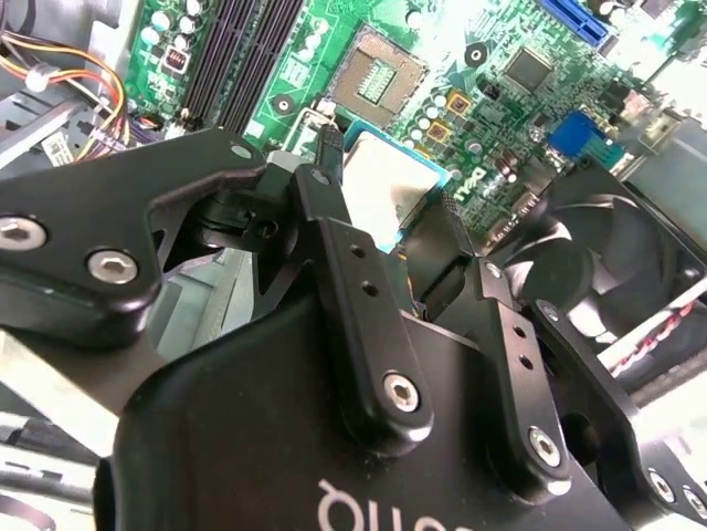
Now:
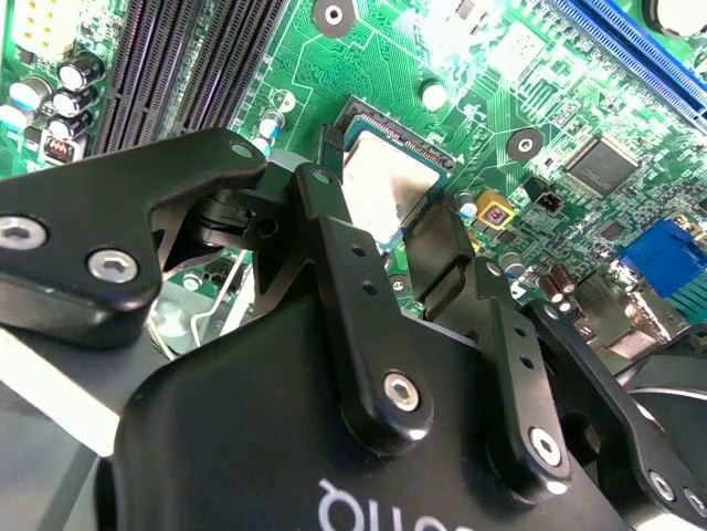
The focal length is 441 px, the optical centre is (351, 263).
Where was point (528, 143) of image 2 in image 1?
[478, 53]
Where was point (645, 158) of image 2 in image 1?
[556, 64]
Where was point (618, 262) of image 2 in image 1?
[547, 146]
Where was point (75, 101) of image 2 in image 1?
[193, 22]
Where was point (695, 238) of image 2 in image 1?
[598, 124]
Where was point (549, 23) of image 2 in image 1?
out of view
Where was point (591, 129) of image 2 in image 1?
[518, 43]
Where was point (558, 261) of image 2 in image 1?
[507, 146]
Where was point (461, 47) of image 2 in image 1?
out of view
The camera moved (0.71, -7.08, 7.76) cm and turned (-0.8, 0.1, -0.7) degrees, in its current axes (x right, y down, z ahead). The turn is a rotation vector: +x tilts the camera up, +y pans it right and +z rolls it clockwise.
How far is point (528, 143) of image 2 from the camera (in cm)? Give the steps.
In image 1: (478, 53)
Lens distortion: small
Corrected for the turn = (478, 53) rotated by (0.8, -0.1, 0.7) degrees = (481, 47)
Shift in y = 47 - 143 = -96 px
Pixels from centre = 47 - 263 = -216 px
Depth = (focal length * move down - pixels from centre * move ahead) / shift = (441 * (-7.08) - (-216) * 7.76) / (-96) = (-3122.28 - (-1676.16)) / (-96) = -1446.12 / (-96) = 15.1 cm
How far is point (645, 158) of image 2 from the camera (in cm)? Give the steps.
In image 1: (556, 64)
Lens distortion: small
Corrected for the turn = (556, 64) rotated by (0.8, -0.1, 0.7) degrees = (559, 59)
Shift in y = 59 - 158 = -99 px
Pixels from centre = 59 - 263 = -204 px
Depth = (focal length * move down - pixels from centre * move ahead) / shift = (441 * (-7.08) - (-204) * 7.76) / (-99) = (-3122.28 - (-1583.04)) / (-99) = -1539.24 / (-99) = 15.5 cm
